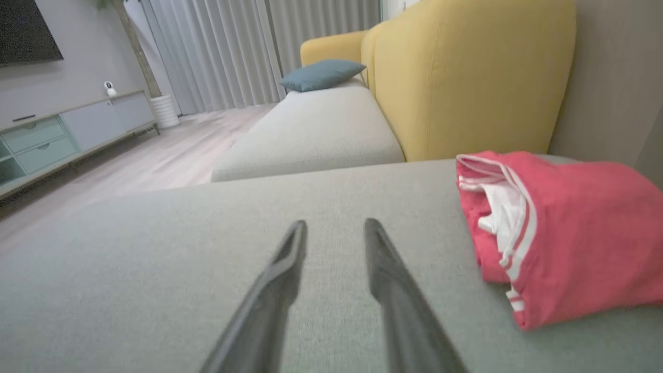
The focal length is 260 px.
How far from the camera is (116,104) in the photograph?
2.345 metres

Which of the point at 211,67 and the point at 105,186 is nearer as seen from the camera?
the point at 105,186

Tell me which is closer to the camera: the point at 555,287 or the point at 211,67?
the point at 555,287

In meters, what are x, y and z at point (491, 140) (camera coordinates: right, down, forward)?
(0.355, -0.148, 0.561)

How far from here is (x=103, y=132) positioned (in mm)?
2197

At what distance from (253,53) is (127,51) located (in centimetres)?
143.7

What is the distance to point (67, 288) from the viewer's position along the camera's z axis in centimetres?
30.8

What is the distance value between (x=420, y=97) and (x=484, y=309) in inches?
19.11

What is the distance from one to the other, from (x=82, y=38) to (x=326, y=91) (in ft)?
8.982

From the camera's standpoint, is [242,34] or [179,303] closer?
[179,303]

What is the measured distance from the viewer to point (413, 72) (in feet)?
1.906

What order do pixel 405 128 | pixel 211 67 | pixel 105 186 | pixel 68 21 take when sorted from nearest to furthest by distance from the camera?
pixel 405 128 < pixel 105 186 < pixel 68 21 < pixel 211 67

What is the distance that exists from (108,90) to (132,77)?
479 mm

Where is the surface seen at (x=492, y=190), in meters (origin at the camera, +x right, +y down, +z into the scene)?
(0.152, -0.016, 0.240)

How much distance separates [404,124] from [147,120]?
309.4 cm

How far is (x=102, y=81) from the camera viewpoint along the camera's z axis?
8.321 ft

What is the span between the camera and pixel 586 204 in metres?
0.210

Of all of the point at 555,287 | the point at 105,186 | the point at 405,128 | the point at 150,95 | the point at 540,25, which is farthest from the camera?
the point at 150,95

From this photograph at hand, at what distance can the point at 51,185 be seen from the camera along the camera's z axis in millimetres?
1912

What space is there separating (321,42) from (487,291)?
2.922m

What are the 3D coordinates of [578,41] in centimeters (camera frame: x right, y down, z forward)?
(48.5, -32.5, 47.1)

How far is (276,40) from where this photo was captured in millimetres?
3280

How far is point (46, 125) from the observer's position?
172.2 cm
